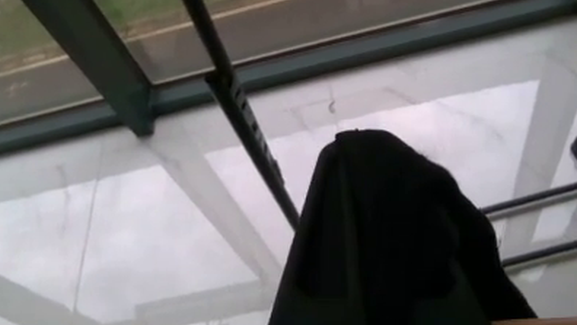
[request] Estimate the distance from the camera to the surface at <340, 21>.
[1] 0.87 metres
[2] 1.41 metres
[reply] [2] 1.41 metres
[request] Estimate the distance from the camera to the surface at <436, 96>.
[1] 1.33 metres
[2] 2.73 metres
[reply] [1] 1.33 metres
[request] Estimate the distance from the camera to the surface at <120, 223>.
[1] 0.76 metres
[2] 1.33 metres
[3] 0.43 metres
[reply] [2] 1.33 metres
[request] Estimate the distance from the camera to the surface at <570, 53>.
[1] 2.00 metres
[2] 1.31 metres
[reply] [2] 1.31 metres
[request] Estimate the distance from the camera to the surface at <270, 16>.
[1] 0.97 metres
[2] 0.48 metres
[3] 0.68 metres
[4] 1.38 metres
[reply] [4] 1.38 metres
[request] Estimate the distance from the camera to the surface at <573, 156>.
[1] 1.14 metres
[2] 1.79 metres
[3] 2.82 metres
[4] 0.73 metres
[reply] [1] 1.14 metres
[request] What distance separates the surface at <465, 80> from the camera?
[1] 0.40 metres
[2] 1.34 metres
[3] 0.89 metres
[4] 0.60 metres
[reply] [2] 1.34 metres
